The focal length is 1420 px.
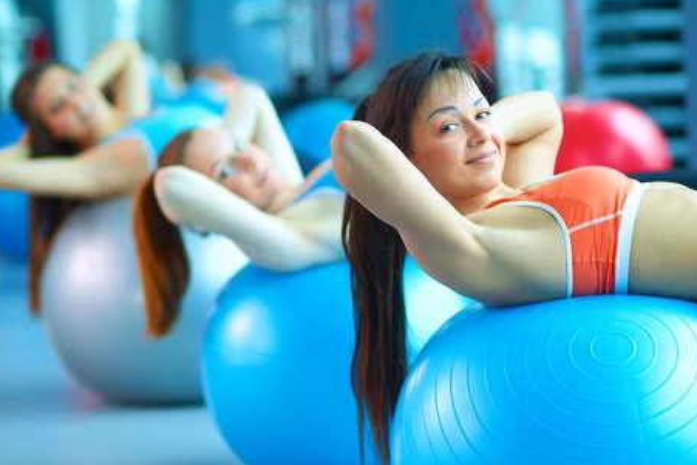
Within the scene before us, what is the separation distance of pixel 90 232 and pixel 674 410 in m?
2.70

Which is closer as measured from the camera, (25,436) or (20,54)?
(25,436)

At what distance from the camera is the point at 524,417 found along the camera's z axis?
7.03 ft

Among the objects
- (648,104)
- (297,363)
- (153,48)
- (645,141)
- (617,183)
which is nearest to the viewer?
(617,183)

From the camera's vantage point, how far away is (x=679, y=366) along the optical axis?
2124 mm

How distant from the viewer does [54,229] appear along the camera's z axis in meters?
4.71

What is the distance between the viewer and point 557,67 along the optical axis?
8.62 meters

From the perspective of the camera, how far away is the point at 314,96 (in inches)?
331

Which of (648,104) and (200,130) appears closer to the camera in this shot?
(200,130)

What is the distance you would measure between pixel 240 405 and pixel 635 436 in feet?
4.70

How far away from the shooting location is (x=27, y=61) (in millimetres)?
9740

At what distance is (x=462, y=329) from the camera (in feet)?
7.67

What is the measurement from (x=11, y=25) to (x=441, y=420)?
802cm

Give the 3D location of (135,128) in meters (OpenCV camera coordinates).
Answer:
(-0.70, -0.34, 4.67)

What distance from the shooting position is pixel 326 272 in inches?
130

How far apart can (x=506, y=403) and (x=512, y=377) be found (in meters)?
0.04

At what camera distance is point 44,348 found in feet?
19.1

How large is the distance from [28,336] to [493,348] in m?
4.23

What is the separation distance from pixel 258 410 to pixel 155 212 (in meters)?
0.65

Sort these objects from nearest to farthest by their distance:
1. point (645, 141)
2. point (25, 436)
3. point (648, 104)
point (25, 436), point (645, 141), point (648, 104)

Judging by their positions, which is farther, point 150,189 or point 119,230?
point 119,230

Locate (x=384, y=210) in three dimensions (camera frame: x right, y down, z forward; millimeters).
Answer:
(55, -34, 2214)

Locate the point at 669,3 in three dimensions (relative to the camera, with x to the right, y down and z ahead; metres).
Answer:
(1.96, -1.40, 8.61)
